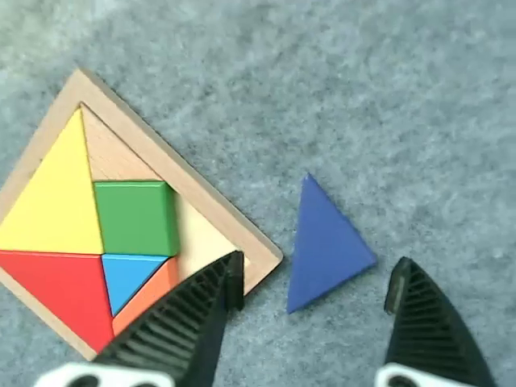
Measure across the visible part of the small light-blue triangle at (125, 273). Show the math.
True size ≈ 2.3 cm
Edges: (104, 254), (140, 286)
Size in the image = √((140 − 104)² + (286 − 254)²) = 48 px
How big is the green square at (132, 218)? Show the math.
True size ≈ 3.7 cm
Edges: (99, 218), (176, 218)
Size in the image = 176 − 99 = 77 px
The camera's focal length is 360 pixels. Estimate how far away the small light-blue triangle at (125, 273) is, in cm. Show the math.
Distance from the camera = focal length × true size ÷ size in the image = 360 × 2.3 ÷ 48 = 17.2 cm
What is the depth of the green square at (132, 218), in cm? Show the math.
Distance from the camera = focal length × true size ÷ size in the image = 360 × 3.7 ÷ 77 = 17.3 cm
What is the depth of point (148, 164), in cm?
15.9
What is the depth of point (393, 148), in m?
0.142
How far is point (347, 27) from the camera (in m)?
0.136
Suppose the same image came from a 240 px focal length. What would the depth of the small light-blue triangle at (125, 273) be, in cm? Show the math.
Distance from the camera = focal length × true size ÷ size in the image = 240 × 2.3 ÷ 48 = 11.5 cm
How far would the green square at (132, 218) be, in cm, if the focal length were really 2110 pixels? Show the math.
Distance from the camera = focal length × true size ÷ size in the image = 2110 × 3.7 ÷ 77 = 101.4 cm
